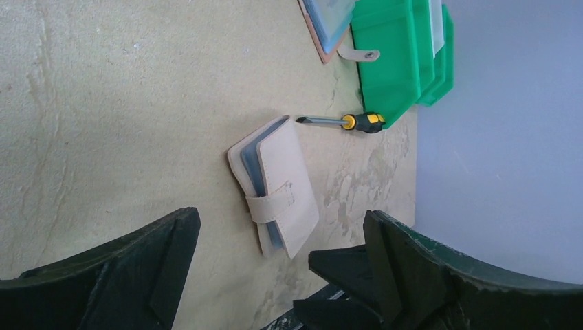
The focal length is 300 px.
(1) Depth of the card holder from the viewer? Tell me briefly.
Solution: The depth is 23.4 cm.
(2) Looking at this picture, how long is the card holder? Tell me briefly.
Solution: 11.2 cm or so.
